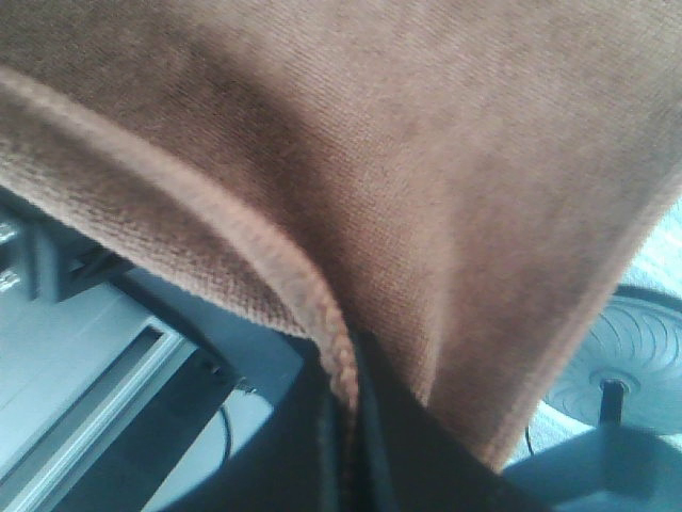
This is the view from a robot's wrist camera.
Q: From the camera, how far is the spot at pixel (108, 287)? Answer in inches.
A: 14.1 in
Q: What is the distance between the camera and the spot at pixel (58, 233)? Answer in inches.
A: 9.3 in
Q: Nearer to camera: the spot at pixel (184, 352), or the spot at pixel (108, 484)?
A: The spot at pixel (108, 484)
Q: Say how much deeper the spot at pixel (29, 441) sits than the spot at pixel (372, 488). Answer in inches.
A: 9.8 in
